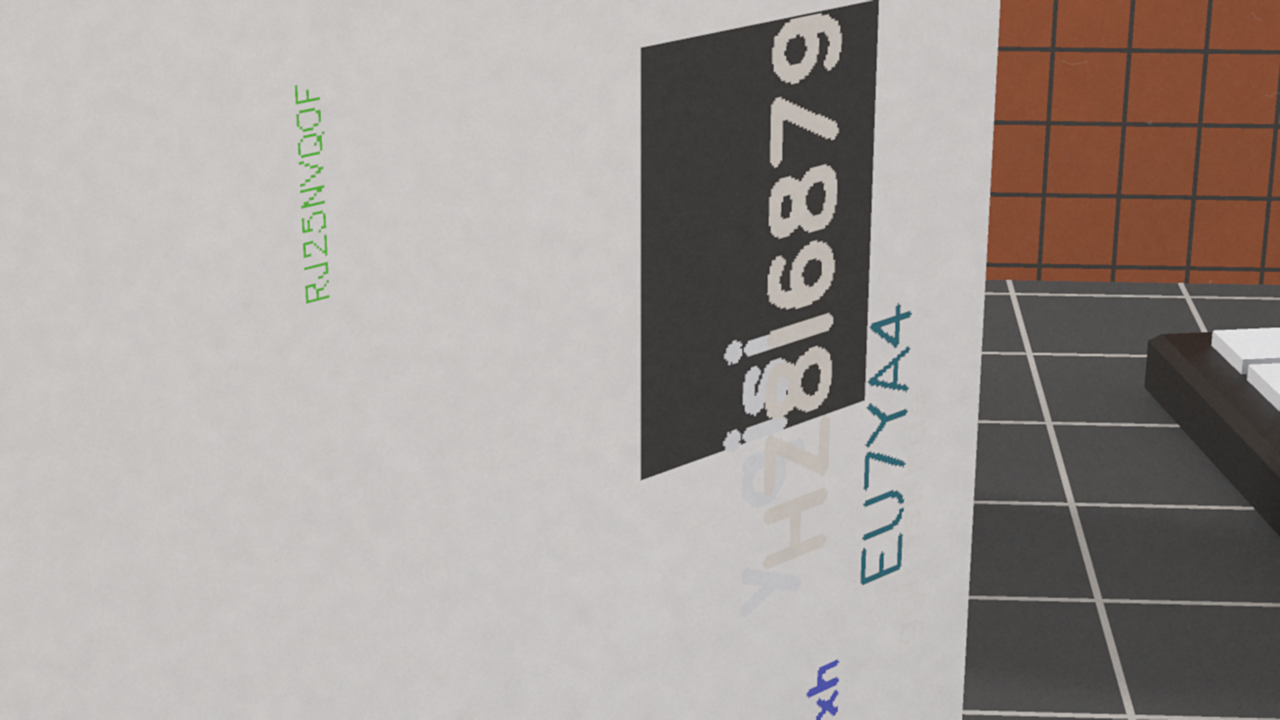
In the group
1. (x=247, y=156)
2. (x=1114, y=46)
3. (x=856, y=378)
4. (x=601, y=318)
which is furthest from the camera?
(x=1114, y=46)

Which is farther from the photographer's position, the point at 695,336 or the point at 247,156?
the point at 695,336

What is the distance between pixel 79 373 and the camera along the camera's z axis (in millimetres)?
152

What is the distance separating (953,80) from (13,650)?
93 mm

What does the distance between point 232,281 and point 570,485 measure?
37 mm

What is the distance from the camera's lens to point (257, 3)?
15.3cm

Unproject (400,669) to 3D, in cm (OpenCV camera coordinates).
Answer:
(-1.8, 2.3, 17.7)

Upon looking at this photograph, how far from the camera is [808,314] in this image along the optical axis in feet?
0.649

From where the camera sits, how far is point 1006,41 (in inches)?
31.12

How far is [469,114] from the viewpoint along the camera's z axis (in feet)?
0.550

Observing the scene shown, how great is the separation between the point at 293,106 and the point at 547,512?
0.042m

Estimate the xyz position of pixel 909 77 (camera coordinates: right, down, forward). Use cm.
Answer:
(2.3, -2.4, 19.8)

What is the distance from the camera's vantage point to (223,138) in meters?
0.154

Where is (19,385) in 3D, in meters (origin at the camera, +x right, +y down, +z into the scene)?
(-0.039, 0.002, 0.149)

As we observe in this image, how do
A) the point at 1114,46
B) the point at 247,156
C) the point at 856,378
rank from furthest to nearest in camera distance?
the point at 1114,46
the point at 856,378
the point at 247,156

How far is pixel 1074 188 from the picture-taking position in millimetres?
807

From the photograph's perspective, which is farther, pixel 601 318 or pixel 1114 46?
pixel 1114 46

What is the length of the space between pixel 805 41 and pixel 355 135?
0.143 feet

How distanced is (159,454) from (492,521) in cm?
3.1

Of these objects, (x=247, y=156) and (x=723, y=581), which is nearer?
(x=247, y=156)

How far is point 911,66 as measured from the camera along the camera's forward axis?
198 millimetres

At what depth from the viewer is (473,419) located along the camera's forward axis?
175 mm
